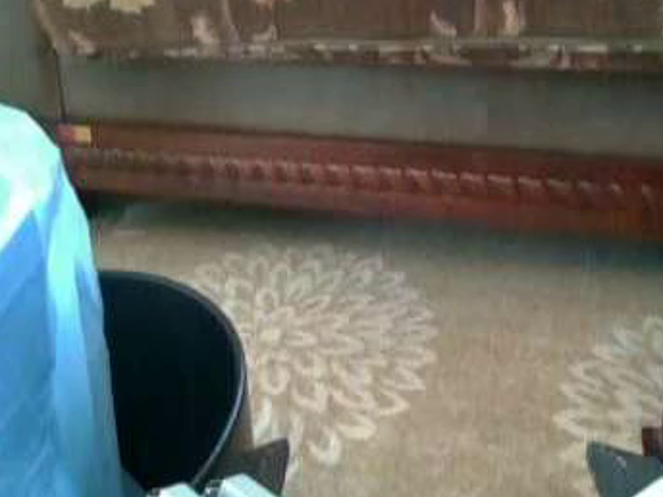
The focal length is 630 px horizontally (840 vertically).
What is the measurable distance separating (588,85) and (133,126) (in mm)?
678

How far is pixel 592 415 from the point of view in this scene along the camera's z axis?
2.264 feet

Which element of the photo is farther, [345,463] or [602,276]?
[602,276]

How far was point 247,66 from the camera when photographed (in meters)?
0.916

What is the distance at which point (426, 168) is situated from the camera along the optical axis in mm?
888

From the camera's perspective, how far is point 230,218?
1.145m

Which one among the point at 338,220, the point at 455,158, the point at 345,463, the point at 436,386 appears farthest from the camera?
the point at 338,220

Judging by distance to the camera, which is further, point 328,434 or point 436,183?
point 436,183

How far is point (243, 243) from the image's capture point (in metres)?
1.071

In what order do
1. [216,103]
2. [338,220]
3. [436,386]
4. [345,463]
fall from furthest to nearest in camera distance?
[338,220] → [216,103] → [436,386] → [345,463]

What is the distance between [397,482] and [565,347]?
289 mm

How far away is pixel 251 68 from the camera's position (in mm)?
920

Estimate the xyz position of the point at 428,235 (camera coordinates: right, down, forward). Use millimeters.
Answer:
(166, -16, 1047)

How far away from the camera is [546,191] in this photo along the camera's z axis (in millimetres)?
844

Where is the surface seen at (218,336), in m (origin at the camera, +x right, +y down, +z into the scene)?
(-0.067, 0.040, 0.393)

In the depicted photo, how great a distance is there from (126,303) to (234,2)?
1.533ft

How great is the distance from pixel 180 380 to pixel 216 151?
578mm

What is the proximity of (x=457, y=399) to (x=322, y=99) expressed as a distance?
1.247ft

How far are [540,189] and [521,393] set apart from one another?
234 mm

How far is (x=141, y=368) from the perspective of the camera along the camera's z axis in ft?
1.454

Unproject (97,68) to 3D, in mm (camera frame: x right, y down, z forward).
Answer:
(-352, -206, 997)

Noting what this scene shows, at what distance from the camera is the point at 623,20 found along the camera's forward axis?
68.0 cm

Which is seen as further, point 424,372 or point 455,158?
point 455,158
